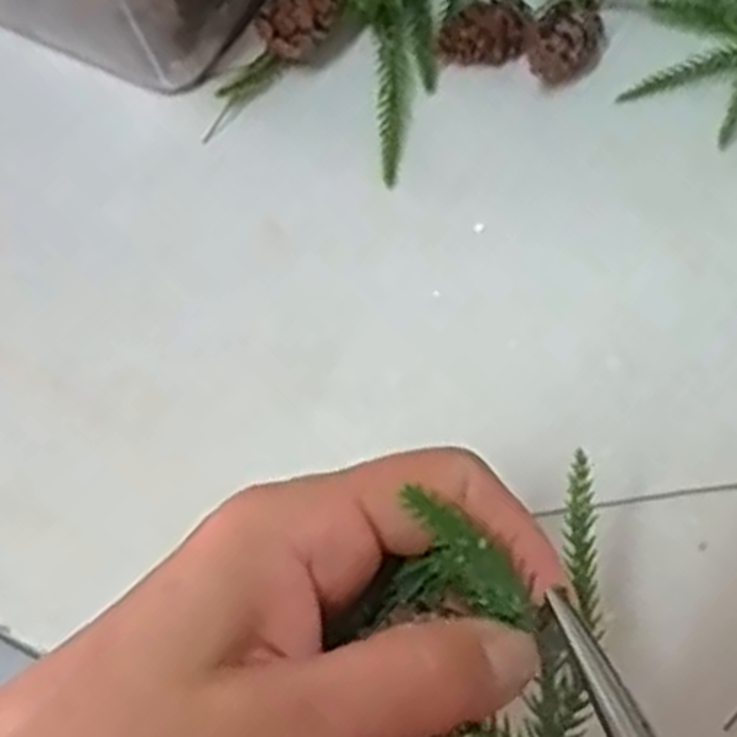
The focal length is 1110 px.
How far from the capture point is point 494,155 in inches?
15.56

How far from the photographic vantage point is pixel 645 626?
1.072 ft

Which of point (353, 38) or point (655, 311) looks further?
point (353, 38)

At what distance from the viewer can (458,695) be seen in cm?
20.8

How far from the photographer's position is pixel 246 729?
197 mm

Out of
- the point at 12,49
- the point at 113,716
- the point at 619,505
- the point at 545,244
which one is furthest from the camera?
the point at 12,49

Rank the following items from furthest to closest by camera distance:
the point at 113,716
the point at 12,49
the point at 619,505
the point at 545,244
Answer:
the point at 12,49 → the point at 545,244 → the point at 619,505 → the point at 113,716

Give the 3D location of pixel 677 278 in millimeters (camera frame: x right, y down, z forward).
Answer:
(104, -31, 368)

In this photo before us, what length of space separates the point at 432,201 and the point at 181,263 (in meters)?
0.089

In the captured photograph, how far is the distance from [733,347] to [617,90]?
10.6cm

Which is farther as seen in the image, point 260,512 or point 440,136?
point 440,136

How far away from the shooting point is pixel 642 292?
0.369 metres

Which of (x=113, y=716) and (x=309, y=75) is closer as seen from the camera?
(x=113, y=716)

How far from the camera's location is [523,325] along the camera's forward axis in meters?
0.372

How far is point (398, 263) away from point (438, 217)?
0.89 inches

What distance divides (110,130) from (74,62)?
3.3 centimetres

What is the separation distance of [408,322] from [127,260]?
9.9 cm

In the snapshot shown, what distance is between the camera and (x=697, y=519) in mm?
337

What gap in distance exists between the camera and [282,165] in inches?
15.77

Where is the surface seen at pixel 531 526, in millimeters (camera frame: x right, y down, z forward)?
(35, 34, 237)

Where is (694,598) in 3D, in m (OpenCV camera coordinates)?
(0.099, 0.070, 0.329)

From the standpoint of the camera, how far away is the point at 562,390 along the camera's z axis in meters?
0.360

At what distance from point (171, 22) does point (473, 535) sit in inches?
9.36
